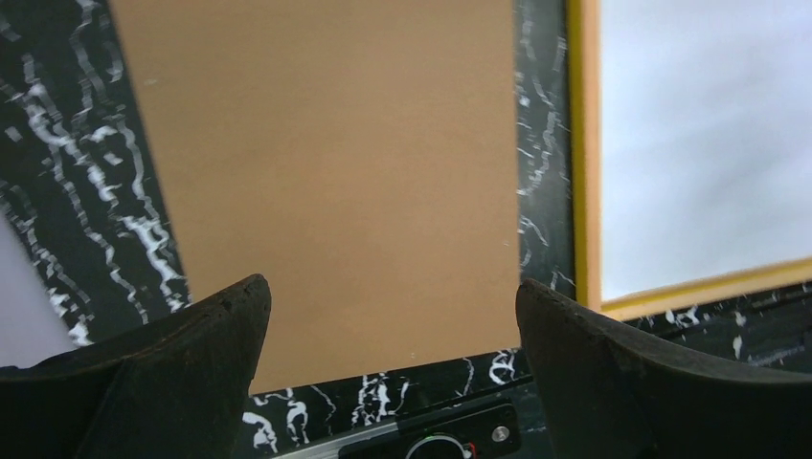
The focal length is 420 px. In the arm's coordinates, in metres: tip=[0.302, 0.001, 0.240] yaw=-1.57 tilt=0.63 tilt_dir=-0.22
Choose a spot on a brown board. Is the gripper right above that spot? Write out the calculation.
Brown board: at (328, 115)
Going straight down, the gripper lands at: (354, 187)
Error right in the image ≈ -0.020 m
Error up in the image ≈ 0.061 m
Image right, in the arm's axes = (cos(yaw), sin(yaw)) = (cos(-1.57), sin(-1.57)) = (0.001, -1.000)
Image up, in the arm's axes = (-sin(yaw), cos(yaw)) = (1.000, 0.001)
Move = error right · image right + error up · image up = -0.020 · (0.001, -1.000) + 0.061 · (1.000, 0.001) = (0.061, 0.020) m
New position = tip + move = (0.302, 0.001) + (0.061, 0.020) = (0.363, 0.021) m
Length of the move = √(0.061² + 0.020²) = 0.064 m
Lined up (within 0.02 m)? 0.064 ≥ 0.02, so no
